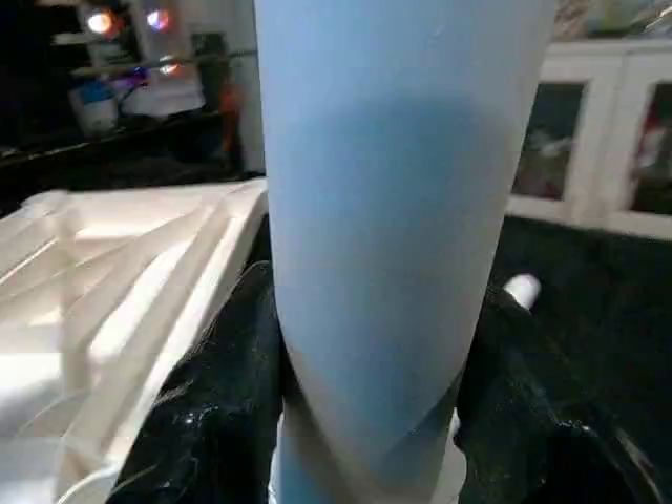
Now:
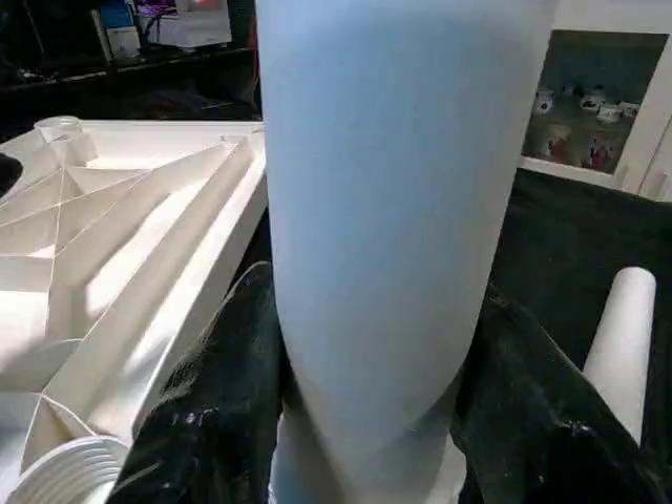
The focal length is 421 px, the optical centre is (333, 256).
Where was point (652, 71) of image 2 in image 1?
[581, 112]
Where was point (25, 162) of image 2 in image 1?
[19, 238]
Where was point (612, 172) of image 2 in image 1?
[562, 201]
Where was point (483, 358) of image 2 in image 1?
on the gripper
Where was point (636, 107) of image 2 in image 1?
[571, 142]
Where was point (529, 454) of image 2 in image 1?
on the gripper
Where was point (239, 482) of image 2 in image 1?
on the gripper
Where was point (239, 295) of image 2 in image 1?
on the gripper
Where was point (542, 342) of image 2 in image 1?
on the gripper
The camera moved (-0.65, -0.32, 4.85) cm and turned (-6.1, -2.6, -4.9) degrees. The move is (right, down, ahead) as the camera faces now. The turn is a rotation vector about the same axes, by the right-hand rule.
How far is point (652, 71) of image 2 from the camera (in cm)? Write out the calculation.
Same point in image 1: (581, 112)
Lens distortion: small
Without the rotation = (581, 112) rotated by (6.1, 2.6, 4.9) degrees = (633, 79)
Shift in x = 633 − 652 = -19 px
Pixels from centre = 633 − 333 = 300 px
Depth = (focal length × move right − pixels from centre × move ahead) / shift = (421 × (-0.65) − 300 × 4.85) / (-19) = (-273.65 − 1455) / (-19) = -1728.65 / (-19) = 91.0 cm
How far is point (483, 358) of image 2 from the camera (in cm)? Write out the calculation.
Same point in image 1: it moves with the camera, so can't triangulate
Depth ≈ 6.9 cm
